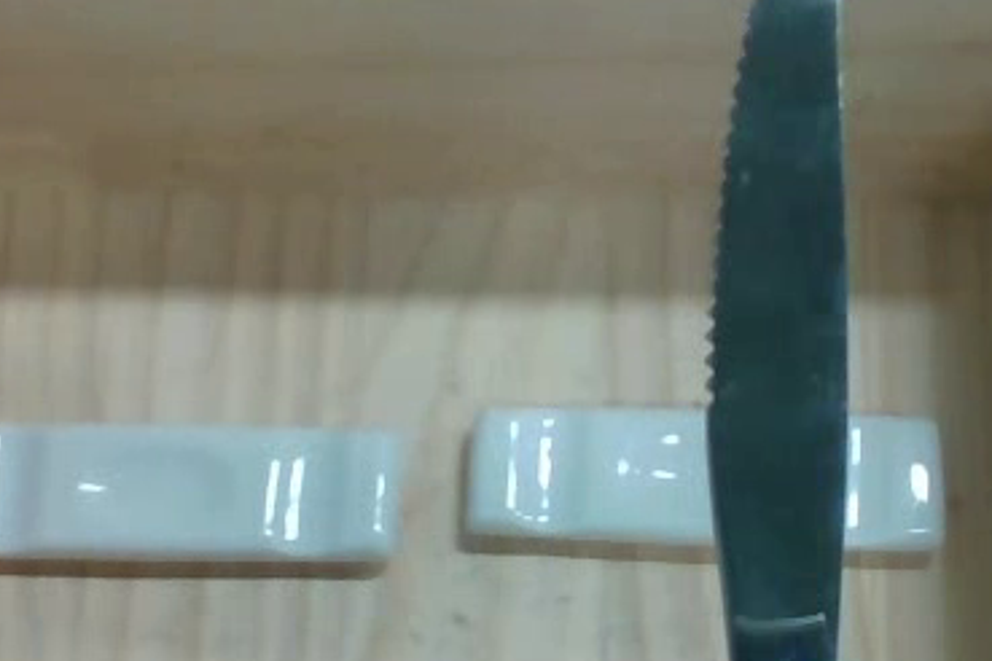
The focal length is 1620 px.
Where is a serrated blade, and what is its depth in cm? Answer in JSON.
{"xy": [780, 337], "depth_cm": 17.5}
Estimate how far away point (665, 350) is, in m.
0.399
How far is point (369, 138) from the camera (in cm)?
38.7
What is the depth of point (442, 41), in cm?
35.5
